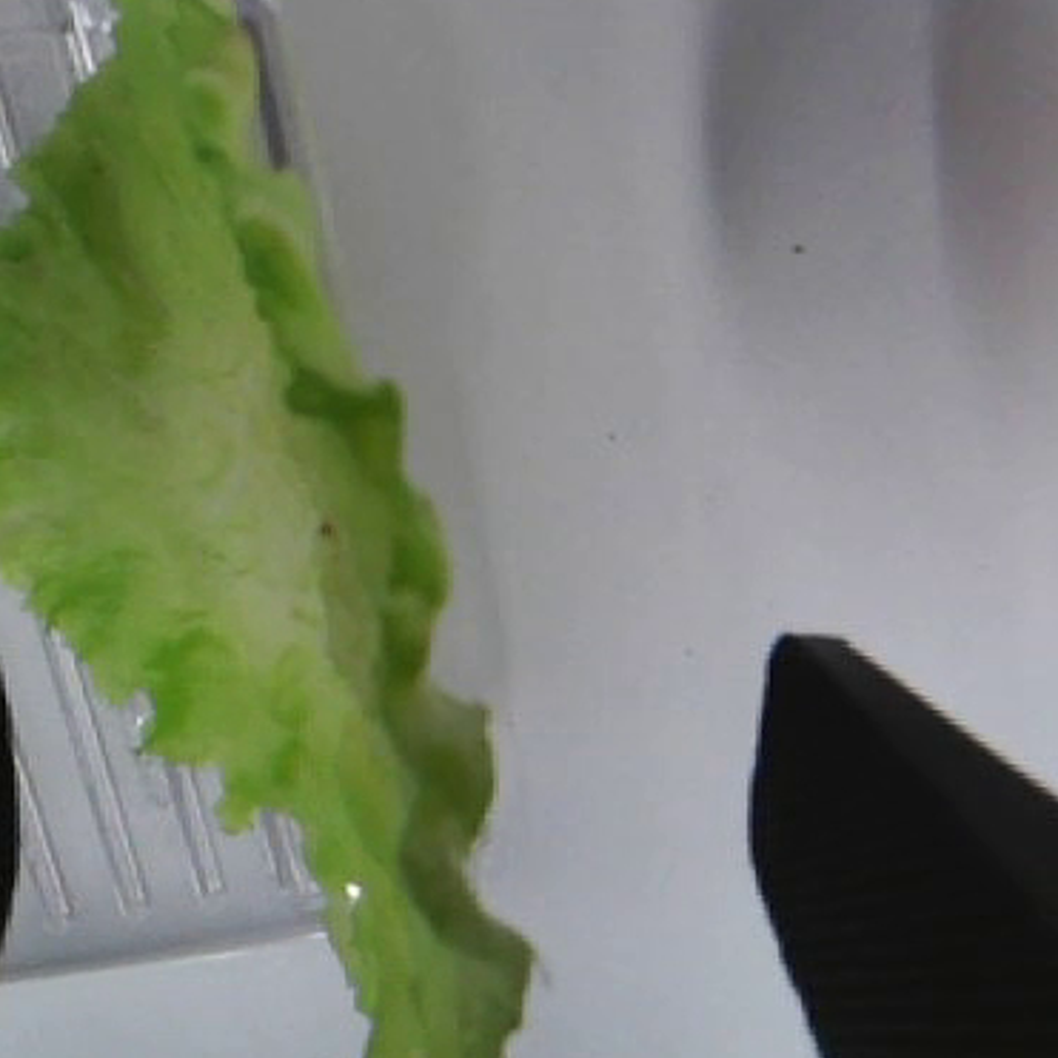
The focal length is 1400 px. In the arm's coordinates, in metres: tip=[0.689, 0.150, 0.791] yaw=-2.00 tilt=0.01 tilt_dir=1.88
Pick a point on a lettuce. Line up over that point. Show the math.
Lettuce: at (161, 434)
Where the gripper would land: (374, 461)
Offset right in the image ≈ -0.025 m
Offset up in the image ≈ 0.007 m
Image right, in the arm's axes = (cos(yaw), sin(yaw)) = (cos(-2.00), sin(-2.00)) = (-0.416, -0.909)
Image up, in the arm's axes = (-sin(yaw), cos(yaw)) = (0.909, -0.416)
Move = offset right × image right + offset up × image up = -0.025 × (-0.416, -0.909) + 0.007 × (0.909, -0.416) = (0.017, 0.020) m
Target = tip + move = (0.689, 0.150) + (0.017, 0.020) = (0.706, 0.170) m
Distance to move = √(0.017² + 0.020²) = 0.026 m
Lined up already (within 0.02 m)? 0.026 ≥ 0.02, so no
